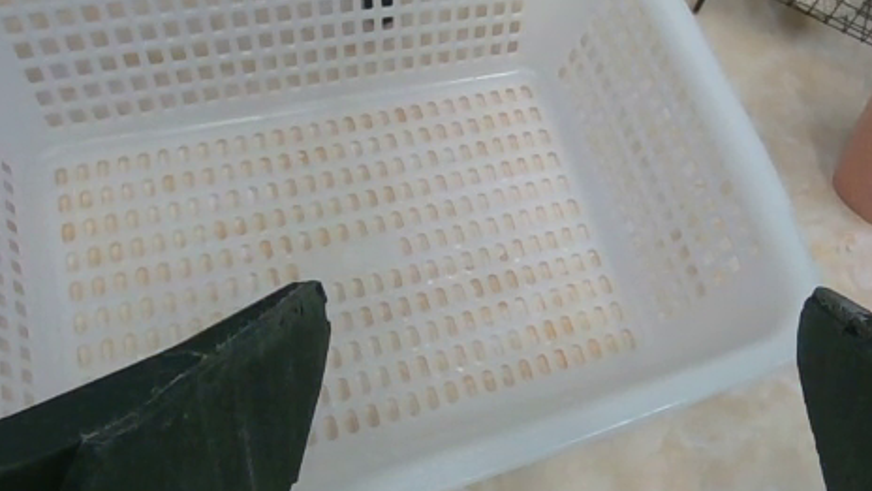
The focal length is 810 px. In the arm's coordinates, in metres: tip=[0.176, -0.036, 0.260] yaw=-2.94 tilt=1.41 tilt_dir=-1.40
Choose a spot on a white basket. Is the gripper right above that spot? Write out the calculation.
White basket: at (389, 100)
Going straight down, the gripper lands at: (467, 482)
Gap right in the picture ≈ -0.046 m
Gap up in the picture ≈ 0.225 m
Picture right, in the arm's axes = (cos(yaw), sin(yaw)) = (cos(-2.94), sin(-2.94)) = (-0.980, -0.200)
Picture up, in the arm's axes = (-sin(yaw), cos(yaw)) = (0.200, -0.980)
Move = gap right × picture right + gap up × picture up = -0.046 × (-0.980, -0.200) + 0.225 × (0.200, -0.980) = (0.090, -0.211) m
Target = tip + move = (0.176, -0.036) + (0.090, -0.211) = (0.266, -0.247) m
Distance to move = √(0.090² + (-0.211)²) = 0.229 m
Lined up (within 0.02 m)? 0.229 ≥ 0.02, so no
